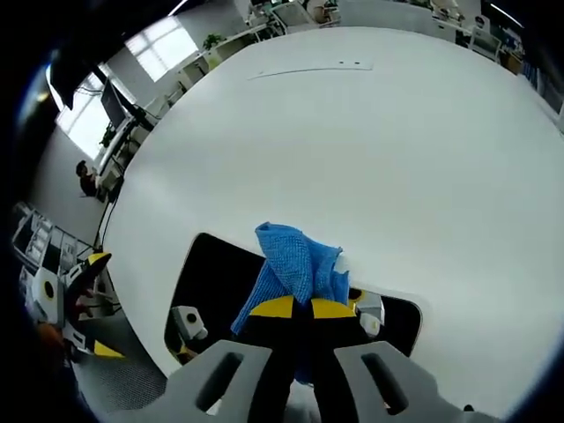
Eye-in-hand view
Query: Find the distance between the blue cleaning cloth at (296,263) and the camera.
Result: About 10.9 cm from the camera.
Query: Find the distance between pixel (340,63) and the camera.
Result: About 28.2 cm from the camera.
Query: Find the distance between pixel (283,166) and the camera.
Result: About 19.8 cm from the camera.
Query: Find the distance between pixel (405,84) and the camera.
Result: About 20.8 cm from the camera.
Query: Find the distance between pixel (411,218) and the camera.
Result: About 13.3 cm from the camera.
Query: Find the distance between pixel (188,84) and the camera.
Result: About 306.0 cm from the camera.
